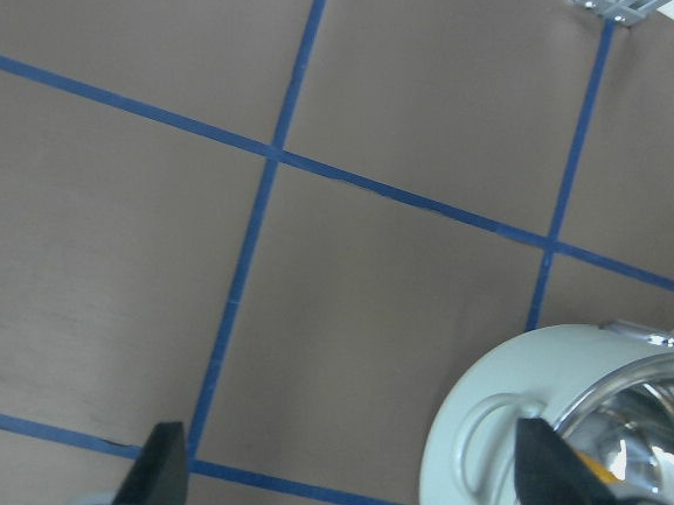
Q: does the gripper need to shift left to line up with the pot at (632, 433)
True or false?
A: False.
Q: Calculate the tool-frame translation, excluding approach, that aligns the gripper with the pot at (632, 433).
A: Shift 0.240 meters right and 0.118 meters down.
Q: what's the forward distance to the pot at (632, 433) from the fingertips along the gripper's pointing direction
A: Around 0.241 meters forward.
